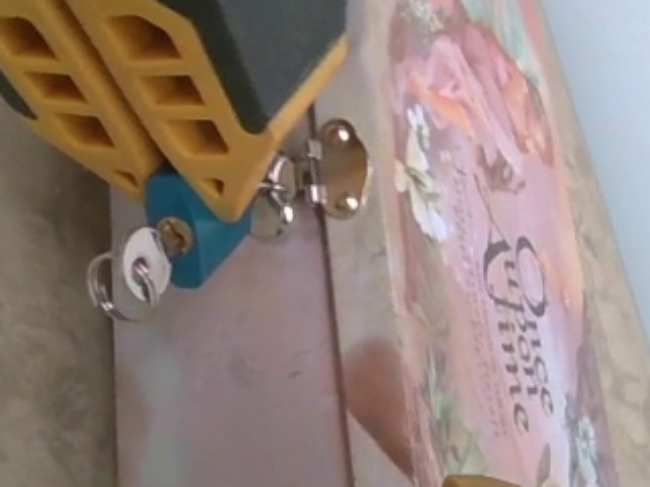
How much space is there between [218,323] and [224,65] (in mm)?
92

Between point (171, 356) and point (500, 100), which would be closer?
point (171, 356)

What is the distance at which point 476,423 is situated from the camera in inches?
8.00

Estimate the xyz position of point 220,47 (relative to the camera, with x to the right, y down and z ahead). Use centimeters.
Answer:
(-1.5, -2.8, 11.4)

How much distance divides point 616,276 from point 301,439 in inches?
18.50

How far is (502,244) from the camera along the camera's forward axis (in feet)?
0.82

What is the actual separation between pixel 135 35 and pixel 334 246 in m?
0.08

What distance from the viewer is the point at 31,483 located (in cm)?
21.7

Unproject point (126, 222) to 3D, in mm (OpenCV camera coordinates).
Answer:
(-55, -6, 216)

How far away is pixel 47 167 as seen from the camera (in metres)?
0.24

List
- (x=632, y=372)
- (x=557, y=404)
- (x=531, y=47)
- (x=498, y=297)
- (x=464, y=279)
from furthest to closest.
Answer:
1. (x=632, y=372)
2. (x=531, y=47)
3. (x=557, y=404)
4. (x=498, y=297)
5. (x=464, y=279)

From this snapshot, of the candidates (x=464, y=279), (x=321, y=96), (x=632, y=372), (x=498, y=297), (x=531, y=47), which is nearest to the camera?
(x=321, y=96)

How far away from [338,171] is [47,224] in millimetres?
106

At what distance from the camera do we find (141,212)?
21.2 centimetres

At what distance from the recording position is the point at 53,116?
5.57 inches

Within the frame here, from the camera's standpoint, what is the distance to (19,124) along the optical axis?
237 mm

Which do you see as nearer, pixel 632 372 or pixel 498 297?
pixel 498 297

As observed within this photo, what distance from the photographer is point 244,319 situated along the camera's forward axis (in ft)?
0.63

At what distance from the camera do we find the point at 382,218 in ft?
0.58

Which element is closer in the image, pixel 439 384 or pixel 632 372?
pixel 439 384

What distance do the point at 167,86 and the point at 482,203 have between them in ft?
0.44

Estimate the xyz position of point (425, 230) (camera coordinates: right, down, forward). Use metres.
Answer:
(0.023, -0.003, 0.198)
